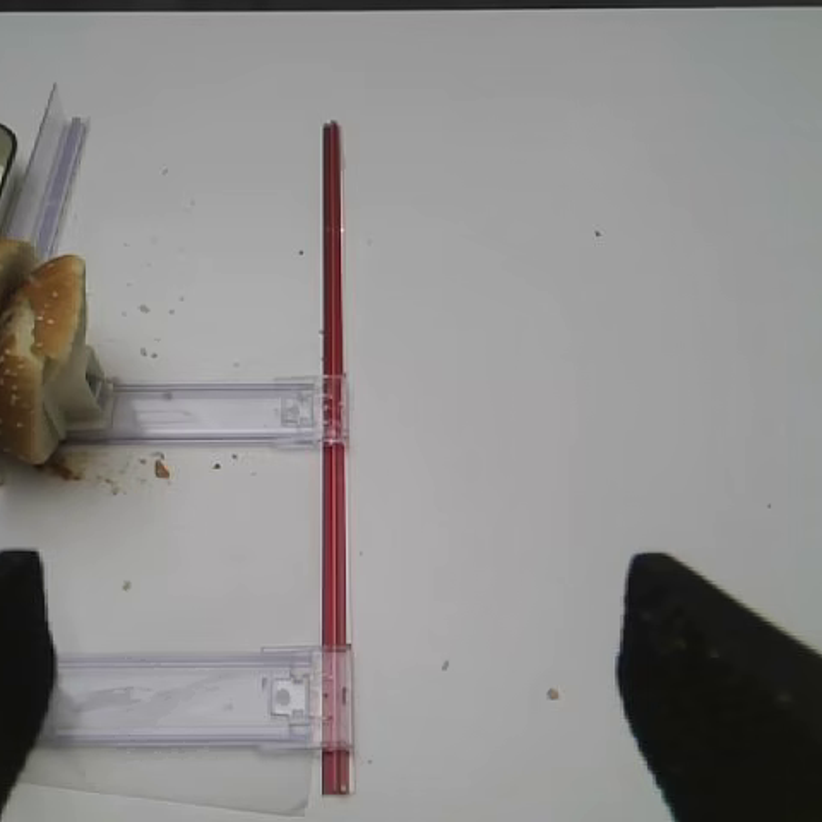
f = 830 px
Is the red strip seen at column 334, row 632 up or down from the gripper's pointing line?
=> down
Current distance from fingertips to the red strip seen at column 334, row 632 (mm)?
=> 233 millimetres
